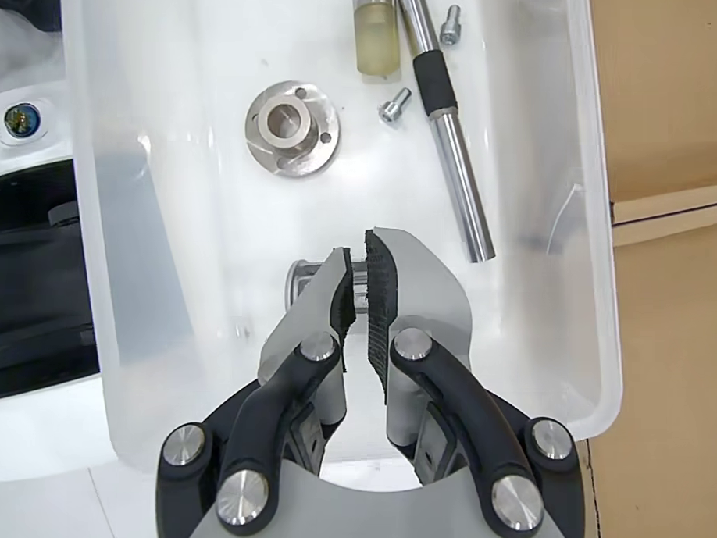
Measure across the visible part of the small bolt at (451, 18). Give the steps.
True size ≈ 2.5 cm
Endpoints: (448, 45), (454, 4)
Apparent size = √((454 - 448)² + (45 - 4)²) = 41 px
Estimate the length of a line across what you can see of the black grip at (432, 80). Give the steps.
True size ≈ 3.4 cm
Endpoints: (425, 52), (441, 109)
Apparent size = √((441 - 425)² + (109 - 52)²) = 59 px
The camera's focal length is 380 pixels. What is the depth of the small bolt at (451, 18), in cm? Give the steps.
Depth = focal length × true size / apparent size = 380 × 2.5 / 41 = 23.2 cm
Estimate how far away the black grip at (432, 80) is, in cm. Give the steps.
Depth = focal length × true size / apparent size = 380 × 3.4 / 59 = 21.9 cm
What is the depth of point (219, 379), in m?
0.237
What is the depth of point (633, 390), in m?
0.238
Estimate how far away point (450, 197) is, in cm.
24.0
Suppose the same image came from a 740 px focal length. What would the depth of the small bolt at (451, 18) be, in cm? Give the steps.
Depth = focal length × true size / apparent size = 740 × 2.5 / 41 = 45.1 cm
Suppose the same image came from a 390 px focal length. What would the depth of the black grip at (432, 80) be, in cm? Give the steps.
Depth = focal length × true size / apparent size = 390 × 3.4 / 59 = 22.5 cm
